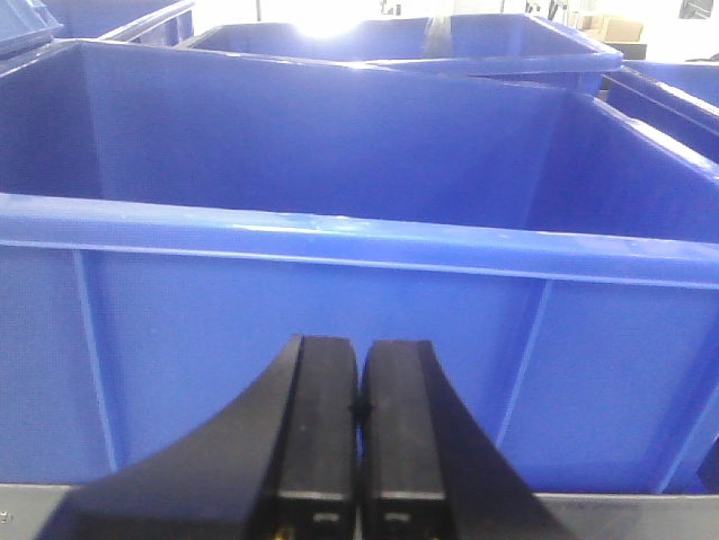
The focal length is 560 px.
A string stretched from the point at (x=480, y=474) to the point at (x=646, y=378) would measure 0.248 m.
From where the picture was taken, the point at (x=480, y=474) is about 0.076 m away.
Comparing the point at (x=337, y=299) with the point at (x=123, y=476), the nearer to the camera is the point at (x=123, y=476).
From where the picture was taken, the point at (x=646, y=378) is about 0.287 m away.
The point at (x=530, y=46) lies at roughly 0.743 m from the camera.
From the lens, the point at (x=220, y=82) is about 0.508 m away.
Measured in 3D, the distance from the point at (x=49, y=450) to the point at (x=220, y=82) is 0.347 m.
